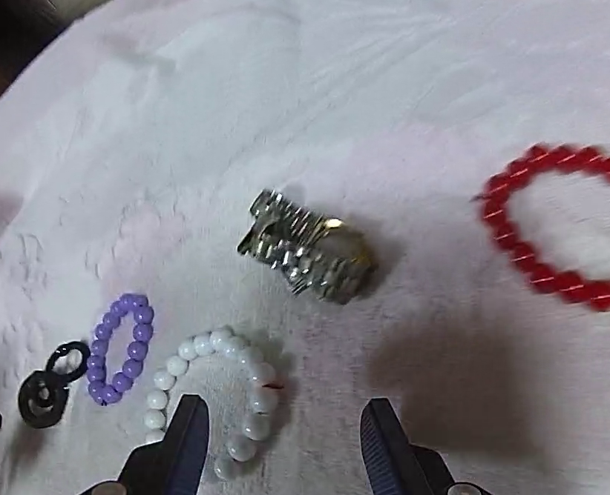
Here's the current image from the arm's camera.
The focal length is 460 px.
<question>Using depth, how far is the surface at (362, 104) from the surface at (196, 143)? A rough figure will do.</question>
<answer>Around 11 cm, point to point.</answer>
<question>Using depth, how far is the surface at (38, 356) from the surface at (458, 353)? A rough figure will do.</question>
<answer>Around 28 cm, point to point.</answer>
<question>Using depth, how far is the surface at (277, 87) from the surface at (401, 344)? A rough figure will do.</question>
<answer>Around 17 cm, point to point.</answer>
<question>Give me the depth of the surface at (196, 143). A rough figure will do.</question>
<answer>The depth is 27 cm.</answer>
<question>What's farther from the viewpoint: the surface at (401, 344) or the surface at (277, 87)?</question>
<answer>The surface at (277, 87) is deeper.</answer>
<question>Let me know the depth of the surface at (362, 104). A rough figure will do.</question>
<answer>It's 20 cm away.</answer>
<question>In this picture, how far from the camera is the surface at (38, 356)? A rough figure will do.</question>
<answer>Estimated at 28 cm.</answer>
